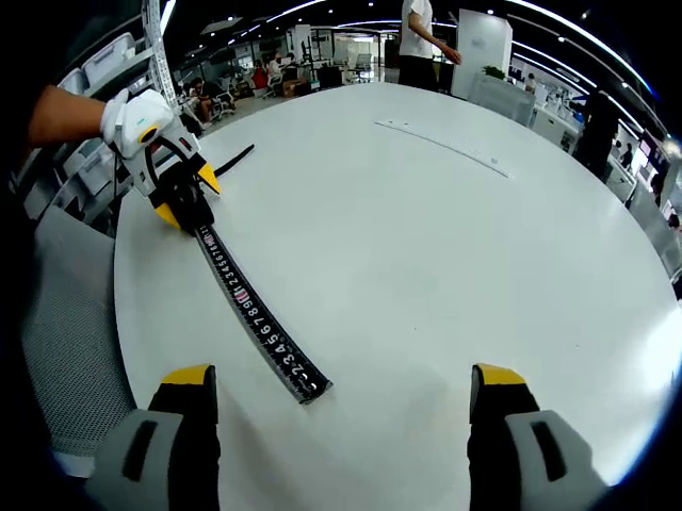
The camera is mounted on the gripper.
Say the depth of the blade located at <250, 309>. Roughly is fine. Roughly 17 centimetres
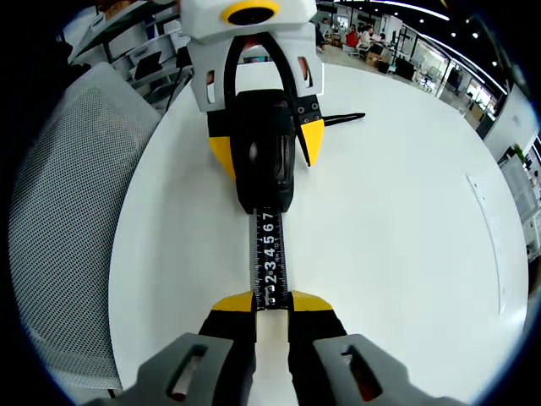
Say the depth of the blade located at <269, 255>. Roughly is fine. Roughly 13 centimetres
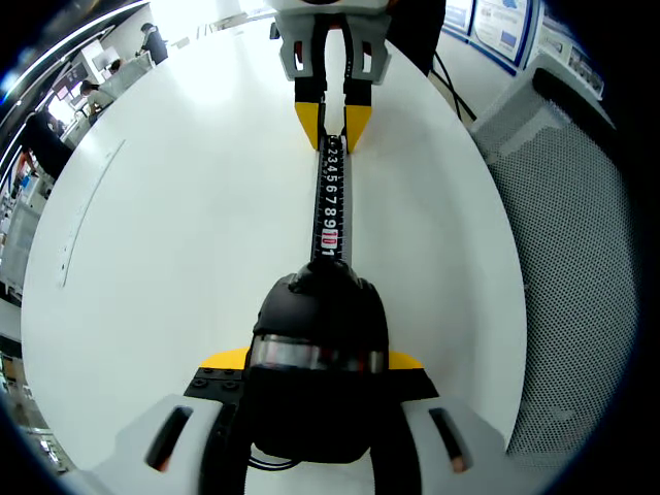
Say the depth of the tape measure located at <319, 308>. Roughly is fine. Roughly 7 centimetres
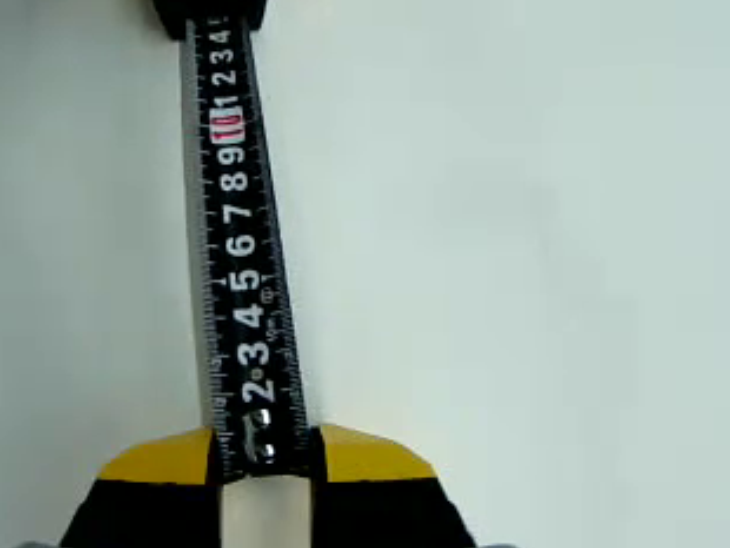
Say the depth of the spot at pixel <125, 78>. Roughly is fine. Roughly 16 centimetres
